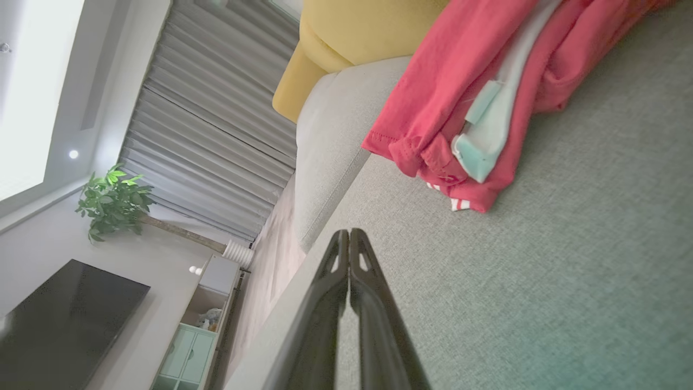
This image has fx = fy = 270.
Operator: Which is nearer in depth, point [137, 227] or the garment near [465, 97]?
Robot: The garment near [465, 97].
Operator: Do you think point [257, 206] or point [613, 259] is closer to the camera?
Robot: Point [613, 259].
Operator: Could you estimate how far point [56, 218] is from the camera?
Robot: 2.66 meters.
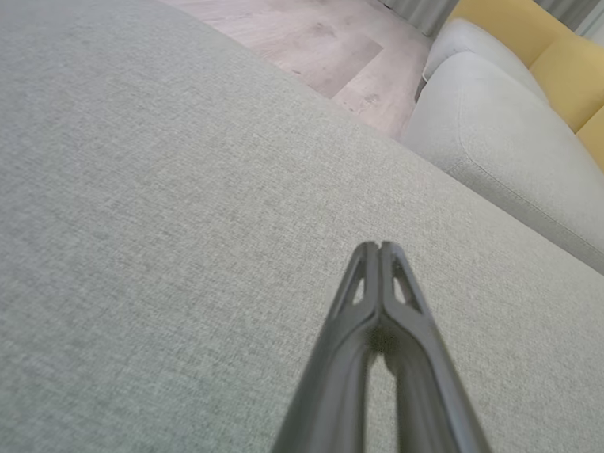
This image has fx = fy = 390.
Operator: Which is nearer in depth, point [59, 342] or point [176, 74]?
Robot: Point [59, 342].
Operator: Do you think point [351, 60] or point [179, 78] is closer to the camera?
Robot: Point [179, 78].
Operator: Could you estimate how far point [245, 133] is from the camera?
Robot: 0.26 meters.
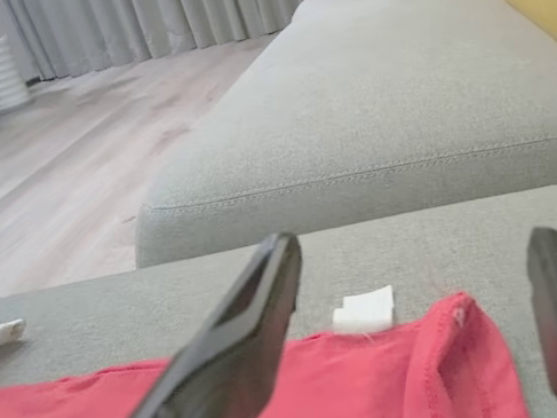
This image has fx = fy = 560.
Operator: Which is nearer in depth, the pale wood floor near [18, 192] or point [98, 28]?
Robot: The pale wood floor near [18, 192].
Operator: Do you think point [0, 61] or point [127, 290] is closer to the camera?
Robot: Point [127, 290].
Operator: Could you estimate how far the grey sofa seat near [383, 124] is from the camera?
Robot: 0.59 meters.
